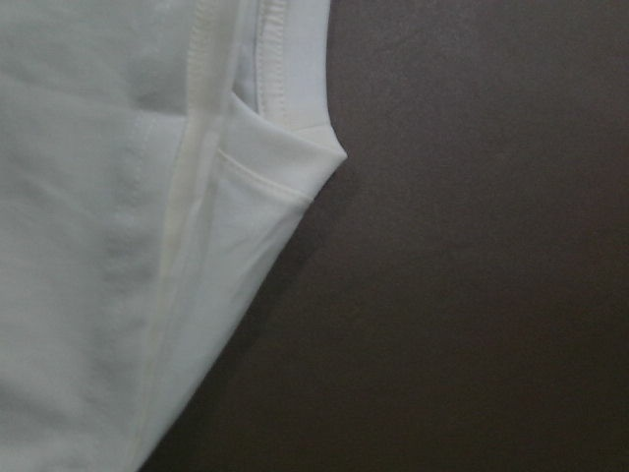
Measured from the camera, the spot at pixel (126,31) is 17cm away.
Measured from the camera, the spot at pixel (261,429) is 17cm away.
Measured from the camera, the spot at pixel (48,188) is 16cm away.
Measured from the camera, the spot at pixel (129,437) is 16cm away.
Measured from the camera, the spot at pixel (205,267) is 17cm away.
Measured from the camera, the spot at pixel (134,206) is 16cm away.
